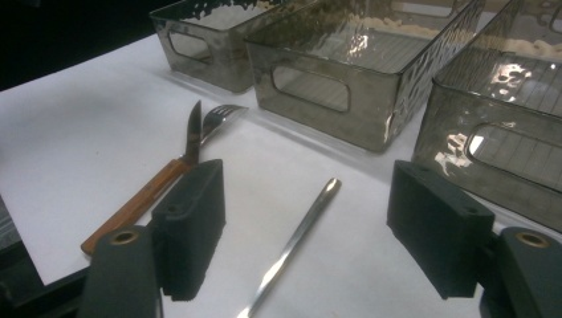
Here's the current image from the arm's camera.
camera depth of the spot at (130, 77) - 41.2 cm
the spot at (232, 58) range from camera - 31.6 cm
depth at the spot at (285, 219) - 21.4 cm
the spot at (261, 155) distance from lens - 26.6 cm
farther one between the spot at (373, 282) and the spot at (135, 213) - the spot at (135, 213)
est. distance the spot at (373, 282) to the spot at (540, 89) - 28.7 cm
